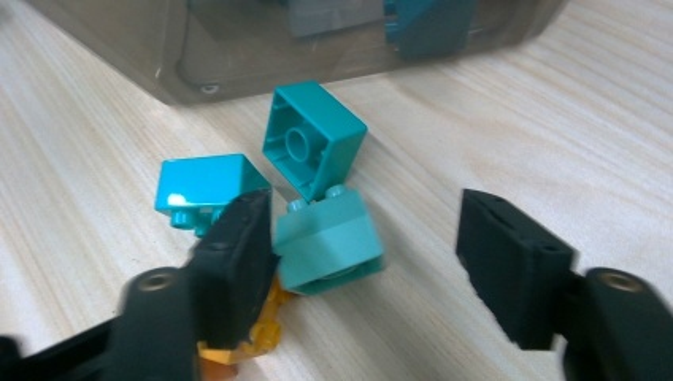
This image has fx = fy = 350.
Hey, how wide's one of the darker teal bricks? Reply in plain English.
3.9 centimetres or so.
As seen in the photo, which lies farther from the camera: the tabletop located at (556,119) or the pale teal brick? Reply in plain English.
the tabletop
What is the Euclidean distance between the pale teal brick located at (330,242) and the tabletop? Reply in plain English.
It comes to 10.8 centimetres.
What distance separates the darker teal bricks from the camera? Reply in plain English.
I'd say 12.4 centimetres.
